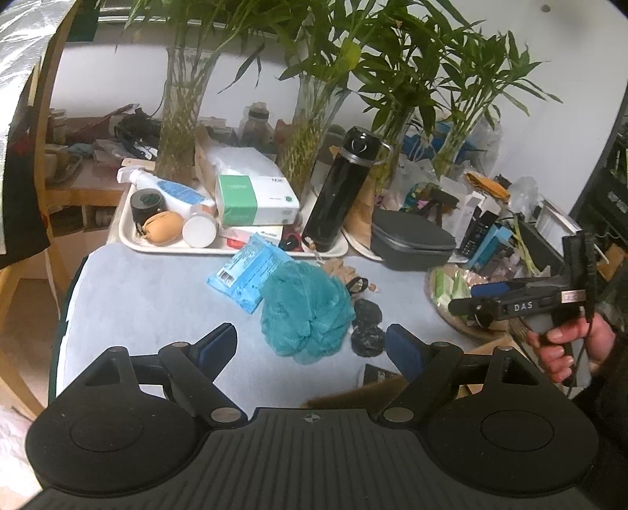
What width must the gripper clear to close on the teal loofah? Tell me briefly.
Looks like 116 millimetres.
